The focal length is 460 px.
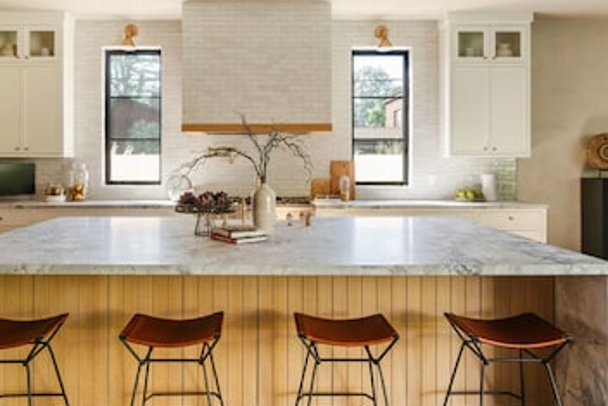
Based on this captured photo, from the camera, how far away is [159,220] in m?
2.93

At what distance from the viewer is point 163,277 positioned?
2.33m

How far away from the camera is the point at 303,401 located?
8.13 feet

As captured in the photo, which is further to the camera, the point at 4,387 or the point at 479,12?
the point at 479,12

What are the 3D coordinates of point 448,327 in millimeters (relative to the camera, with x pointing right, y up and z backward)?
(707, -605, -2484)

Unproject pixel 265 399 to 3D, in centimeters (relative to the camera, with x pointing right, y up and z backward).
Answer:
(-21, -97, -242)

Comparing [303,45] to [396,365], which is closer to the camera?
[396,365]

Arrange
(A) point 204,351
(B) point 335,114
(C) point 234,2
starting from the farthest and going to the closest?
(B) point 335,114 → (C) point 234,2 → (A) point 204,351

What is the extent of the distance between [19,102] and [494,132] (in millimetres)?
4982

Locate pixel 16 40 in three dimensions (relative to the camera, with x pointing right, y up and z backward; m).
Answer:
(-3.02, 1.71, -4.45)

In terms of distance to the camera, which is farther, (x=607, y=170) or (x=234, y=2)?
(x=607, y=170)

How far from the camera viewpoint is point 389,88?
17.2 feet

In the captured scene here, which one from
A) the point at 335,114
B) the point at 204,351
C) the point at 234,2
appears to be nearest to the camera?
the point at 204,351

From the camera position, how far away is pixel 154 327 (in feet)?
6.62

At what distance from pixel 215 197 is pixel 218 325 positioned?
0.67m

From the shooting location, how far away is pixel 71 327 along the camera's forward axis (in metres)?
2.31

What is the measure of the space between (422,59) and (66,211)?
411 centimetres

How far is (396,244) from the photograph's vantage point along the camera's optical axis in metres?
2.31

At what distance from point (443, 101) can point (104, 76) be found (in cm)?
375

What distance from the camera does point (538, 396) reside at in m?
2.58

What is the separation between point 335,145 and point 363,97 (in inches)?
25.3

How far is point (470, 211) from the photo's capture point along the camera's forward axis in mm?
4707

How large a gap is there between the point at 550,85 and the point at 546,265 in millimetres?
4143
